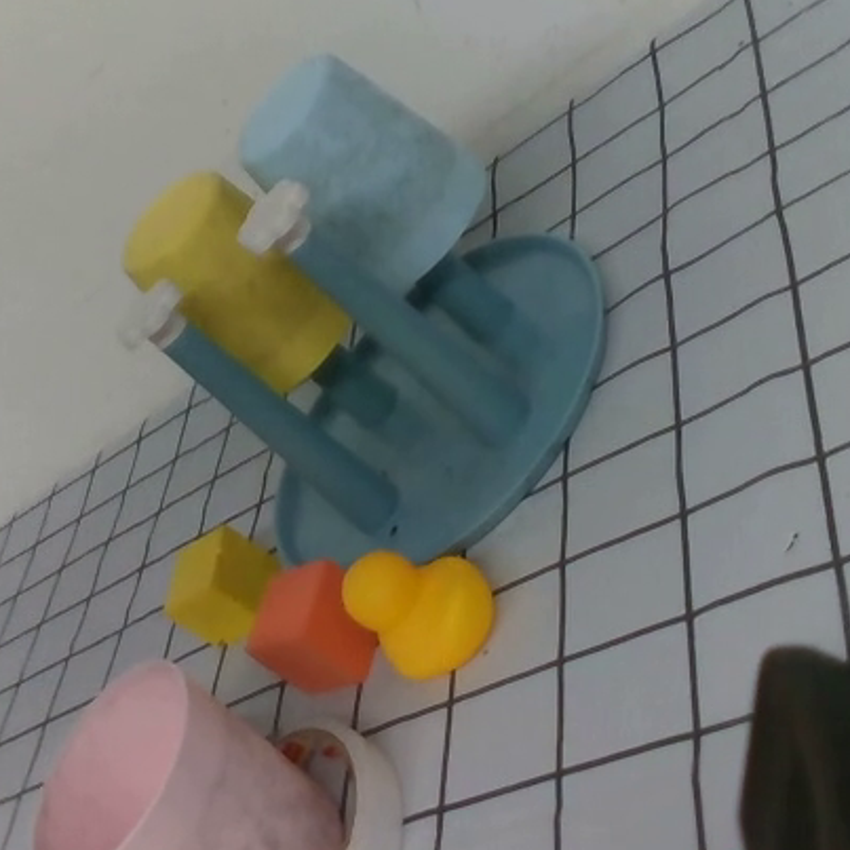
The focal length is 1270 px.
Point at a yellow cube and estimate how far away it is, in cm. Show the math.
Location: (220, 581)
Endpoints: (194, 632), (242, 535)
Span in the image = √((242 - 194)² + (632 - 535)²) = 108 px
True span ≈ 4.8 cm
Distance = focal length × true span / span in the image = 1270 × 4.8 / 108 = 56.4 cm
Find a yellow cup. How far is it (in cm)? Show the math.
Location: (247, 302)
Endpoints: (150, 209), (333, 347)
Span in the image = √((333 - 150)² + (347 - 209)²) = 229 px
True span ≈ 10.2 cm
Distance = focal length × true span / span in the image = 1270 × 10.2 / 229 = 56.6 cm
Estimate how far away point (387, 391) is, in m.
0.55
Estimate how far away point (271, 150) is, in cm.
46.9
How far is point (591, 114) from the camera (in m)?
0.57
